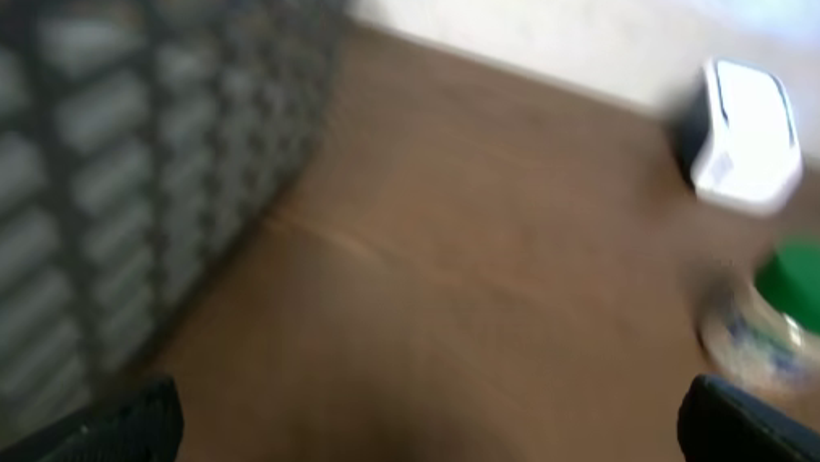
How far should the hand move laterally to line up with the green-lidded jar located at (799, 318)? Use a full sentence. Relative to the jaws, the side-to-side position of the green-lidded jar located at (799, 318) is 208 mm to the right.
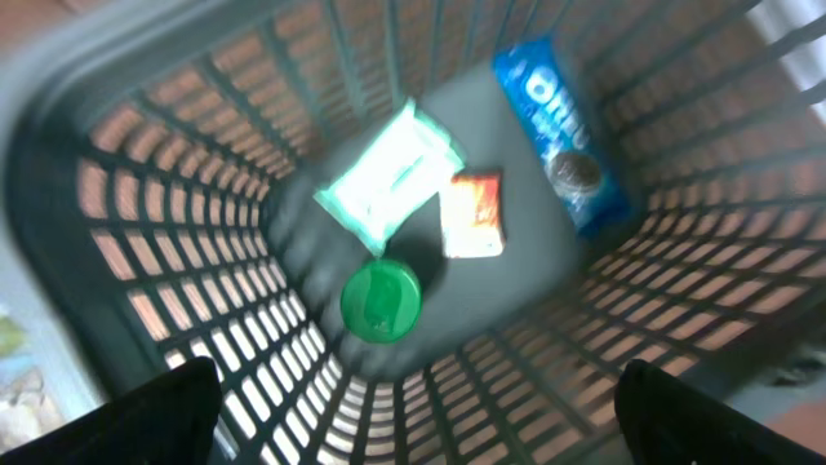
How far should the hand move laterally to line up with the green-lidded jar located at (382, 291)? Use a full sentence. Relative to the jaws, the side-to-side position of the green-lidded jar located at (382, 291) is 26 mm to the left.
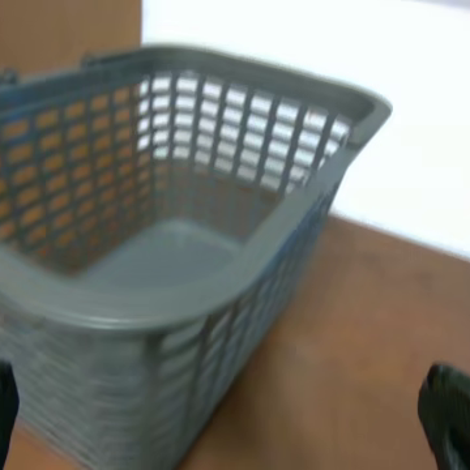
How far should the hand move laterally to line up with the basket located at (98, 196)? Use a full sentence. Relative to the jaws, the side-to-side position of the basket located at (98, 196) is 143 mm to the left.
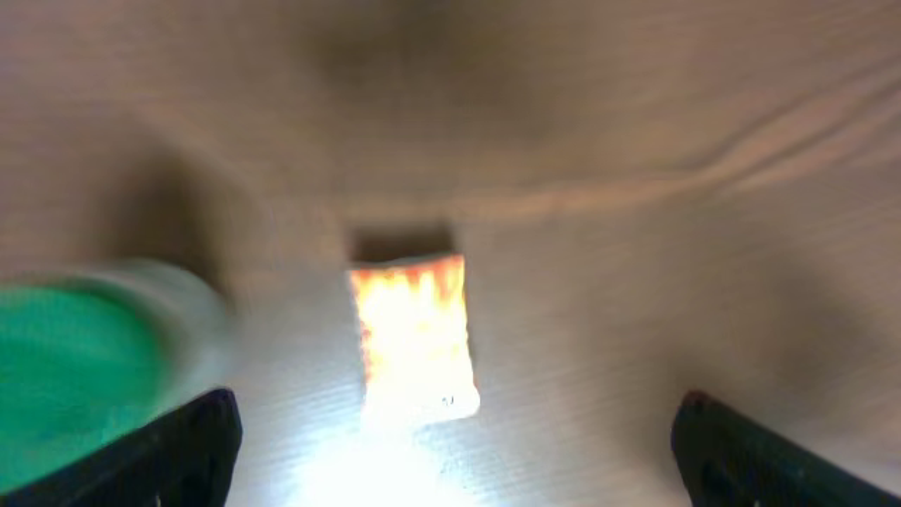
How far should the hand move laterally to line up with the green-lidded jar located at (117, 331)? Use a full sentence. Relative to the jaws, the side-to-side position of the green-lidded jar located at (117, 331) is 97 mm to the left.
